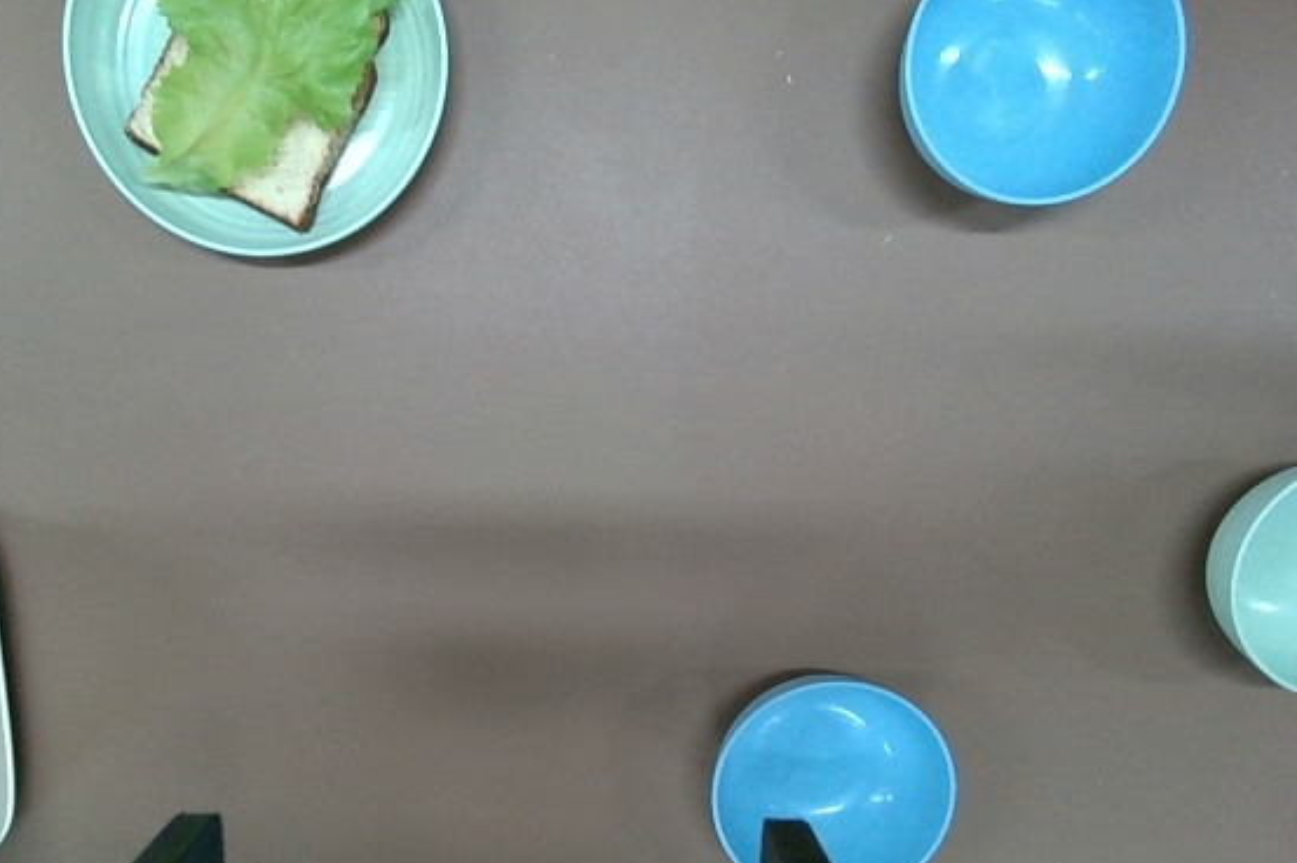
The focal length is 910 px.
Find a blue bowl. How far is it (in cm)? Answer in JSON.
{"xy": [1044, 57], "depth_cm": 47.4}
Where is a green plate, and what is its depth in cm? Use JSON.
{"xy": [116, 29], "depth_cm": 48.1}
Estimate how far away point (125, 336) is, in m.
0.519
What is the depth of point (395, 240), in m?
0.507
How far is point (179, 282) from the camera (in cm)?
51.3
